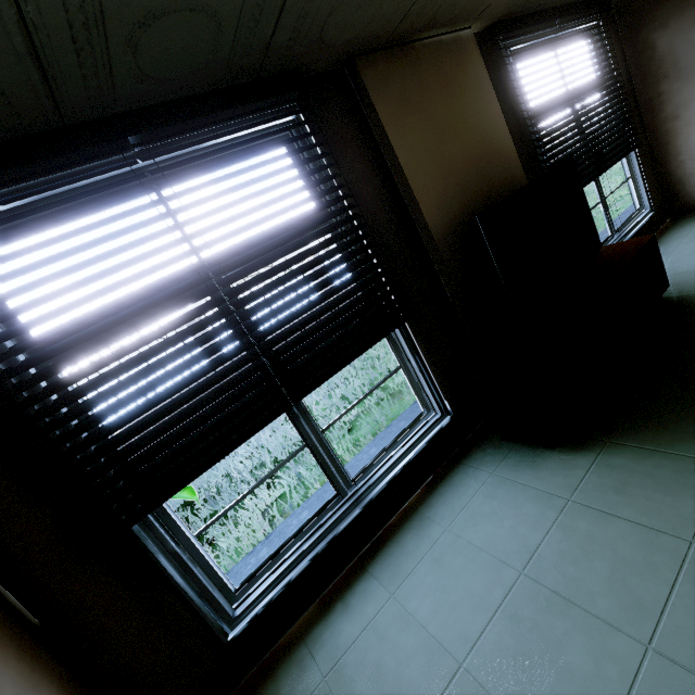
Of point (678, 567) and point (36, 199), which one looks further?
point (36, 199)

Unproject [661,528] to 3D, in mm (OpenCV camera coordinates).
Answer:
(1428, 821, 1578)

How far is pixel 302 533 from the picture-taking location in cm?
214

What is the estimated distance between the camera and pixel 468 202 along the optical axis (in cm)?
274

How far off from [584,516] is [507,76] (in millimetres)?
3623

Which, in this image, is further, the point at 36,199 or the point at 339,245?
the point at 339,245

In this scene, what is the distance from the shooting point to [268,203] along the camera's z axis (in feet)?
6.57

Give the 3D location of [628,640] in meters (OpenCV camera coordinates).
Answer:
(1.06, 1.10, 1.31)

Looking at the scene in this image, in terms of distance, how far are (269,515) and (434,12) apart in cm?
450

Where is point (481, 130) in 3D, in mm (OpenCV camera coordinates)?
(1092, -1764, 2830)

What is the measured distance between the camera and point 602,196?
157 inches

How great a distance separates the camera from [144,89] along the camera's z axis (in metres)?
1.58

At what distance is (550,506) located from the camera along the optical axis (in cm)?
194

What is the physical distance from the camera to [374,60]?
91.7 inches

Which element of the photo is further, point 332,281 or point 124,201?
point 332,281

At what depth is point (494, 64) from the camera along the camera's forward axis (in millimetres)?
3084

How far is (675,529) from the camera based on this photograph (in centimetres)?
155

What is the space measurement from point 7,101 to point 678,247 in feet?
18.6

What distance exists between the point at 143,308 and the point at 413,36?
259 cm

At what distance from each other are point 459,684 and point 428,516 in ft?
2.98

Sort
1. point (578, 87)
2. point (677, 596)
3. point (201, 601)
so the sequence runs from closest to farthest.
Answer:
point (677, 596)
point (201, 601)
point (578, 87)

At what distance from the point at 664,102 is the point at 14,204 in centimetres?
651

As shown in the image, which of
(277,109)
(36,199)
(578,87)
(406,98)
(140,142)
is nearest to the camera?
(36,199)
